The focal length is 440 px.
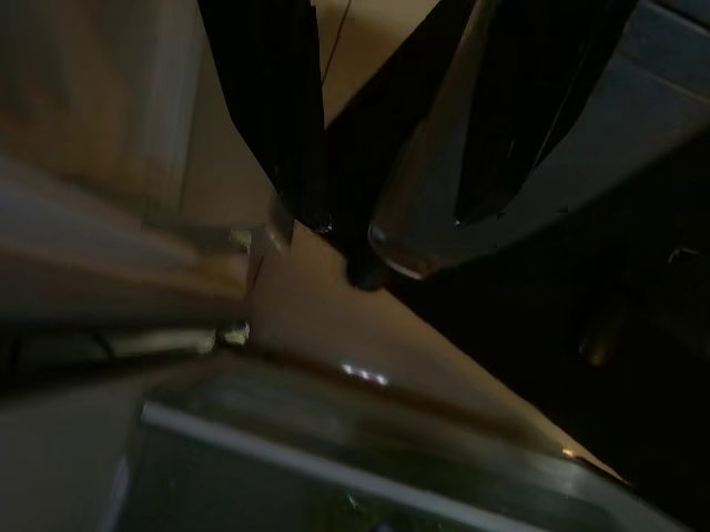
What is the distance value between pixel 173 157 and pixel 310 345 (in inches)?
15.73

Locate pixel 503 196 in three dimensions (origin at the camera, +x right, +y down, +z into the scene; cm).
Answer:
(3.2, -1.7, 9.2)

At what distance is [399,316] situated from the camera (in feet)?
2.170

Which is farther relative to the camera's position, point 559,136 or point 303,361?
point 303,361

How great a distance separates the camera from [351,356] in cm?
66.5

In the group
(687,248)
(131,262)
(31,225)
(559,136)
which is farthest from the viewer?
(687,248)

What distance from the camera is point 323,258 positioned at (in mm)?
675

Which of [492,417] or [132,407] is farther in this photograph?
[492,417]

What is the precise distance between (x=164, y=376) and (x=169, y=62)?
262 millimetres

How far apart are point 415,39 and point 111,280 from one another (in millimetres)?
608

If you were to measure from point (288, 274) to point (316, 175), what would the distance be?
59.2 centimetres

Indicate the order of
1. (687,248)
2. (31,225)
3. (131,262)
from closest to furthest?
(31,225) < (131,262) < (687,248)

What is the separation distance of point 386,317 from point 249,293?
0.710 feet

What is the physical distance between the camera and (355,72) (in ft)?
2.245

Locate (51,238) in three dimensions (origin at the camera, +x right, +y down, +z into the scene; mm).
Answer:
(-145, -17, 209)

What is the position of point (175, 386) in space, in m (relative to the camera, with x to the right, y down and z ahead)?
(-0.170, 0.106, 0.418)

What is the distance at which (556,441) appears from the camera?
0.634 meters

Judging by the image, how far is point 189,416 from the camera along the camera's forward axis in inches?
14.63

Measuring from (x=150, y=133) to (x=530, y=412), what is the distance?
603 mm

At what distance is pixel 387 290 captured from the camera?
26.16 inches

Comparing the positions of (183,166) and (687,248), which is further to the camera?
(687,248)

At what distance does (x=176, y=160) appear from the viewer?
0.331m

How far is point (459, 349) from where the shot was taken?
650 millimetres
